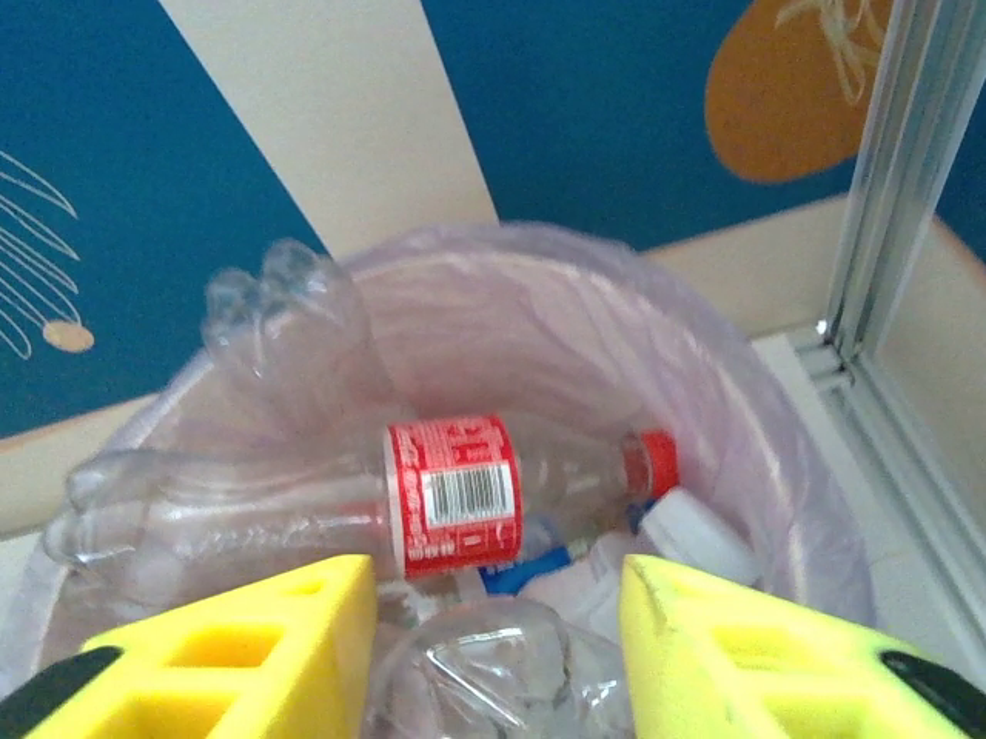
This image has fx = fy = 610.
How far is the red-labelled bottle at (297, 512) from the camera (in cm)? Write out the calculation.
Actual size ≈ 25.0 cm
Opposite edges: (46, 539), (677, 472)
Apparent size = √((677 − 46)² + (539 − 472)²) = 635 px
Distance from the camera = focal length × actual size / apparent size = 610 × 25.0 / 635 = 24.0 cm
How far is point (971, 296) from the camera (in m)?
0.391
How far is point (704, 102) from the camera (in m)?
0.371
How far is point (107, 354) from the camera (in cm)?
49.0
